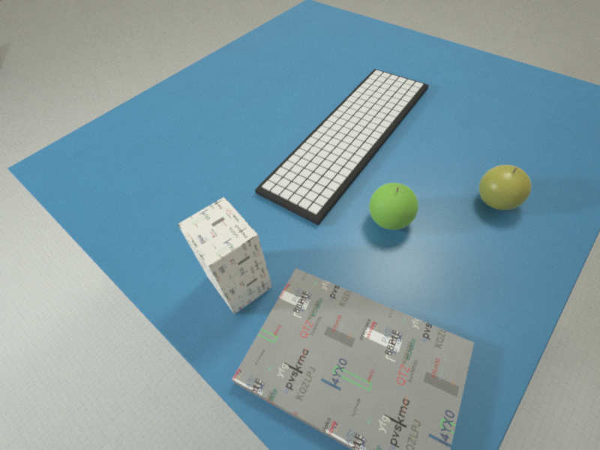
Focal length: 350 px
Measured from the camera, the farther of the book at (x=357, y=368) and the keyboard at (x=341, y=146) is the keyboard.
Measured from the camera, the farther of pixel (x=71, y=220) and the box at (x=228, y=253) is pixel (x=71, y=220).
Measured from the camera, the farther of pixel (x=392, y=379) and pixel (x=595, y=378) is pixel (x=595, y=378).
Measured from the camera, the farther of pixel (x=343, y=142) and pixel (x=253, y=388) is pixel (x=343, y=142).
